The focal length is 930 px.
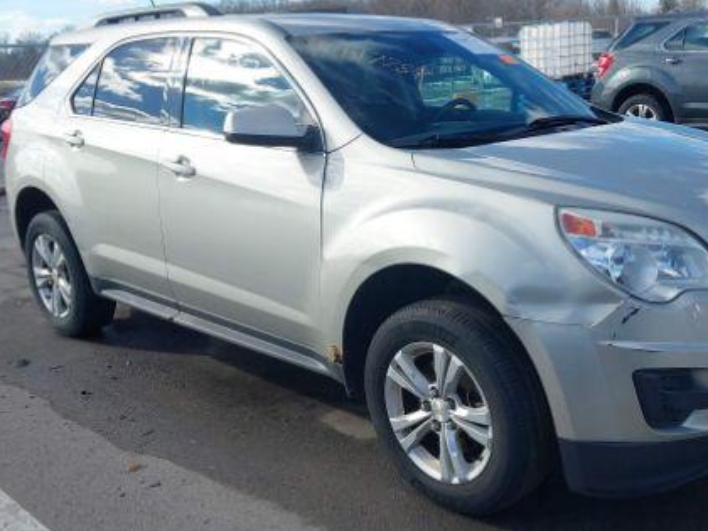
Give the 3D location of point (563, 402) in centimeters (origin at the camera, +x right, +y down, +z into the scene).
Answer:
(68, 44, 297)

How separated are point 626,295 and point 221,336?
224 centimetres

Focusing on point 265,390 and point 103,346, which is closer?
point 265,390

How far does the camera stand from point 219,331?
4.52m

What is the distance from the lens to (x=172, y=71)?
4.69m

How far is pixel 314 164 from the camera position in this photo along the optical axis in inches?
151

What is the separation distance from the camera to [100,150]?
16.6 feet

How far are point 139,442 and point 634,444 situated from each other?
237 cm

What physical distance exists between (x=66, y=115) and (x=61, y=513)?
2.61 m

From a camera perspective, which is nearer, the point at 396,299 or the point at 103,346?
the point at 396,299

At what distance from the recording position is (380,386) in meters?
3.59

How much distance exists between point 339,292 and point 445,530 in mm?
994

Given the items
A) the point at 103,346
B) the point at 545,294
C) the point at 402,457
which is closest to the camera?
the point at 545,294

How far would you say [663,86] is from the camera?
1160 centimetres

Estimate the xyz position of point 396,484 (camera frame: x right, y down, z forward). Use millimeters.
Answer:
(175, 890, 3763)

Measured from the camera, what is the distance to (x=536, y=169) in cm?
334

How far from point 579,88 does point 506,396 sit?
13071mm

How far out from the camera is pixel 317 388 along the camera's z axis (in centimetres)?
483

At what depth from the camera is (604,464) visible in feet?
9.71

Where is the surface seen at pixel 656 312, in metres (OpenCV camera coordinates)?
(0.94, 0.15, 2.85)

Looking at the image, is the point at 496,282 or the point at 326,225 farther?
the point at 326,225

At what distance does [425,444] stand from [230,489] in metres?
0.84

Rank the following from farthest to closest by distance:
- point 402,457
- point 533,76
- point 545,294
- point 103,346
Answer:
point 103,346
point 533,76
point 402,457
point 545,294
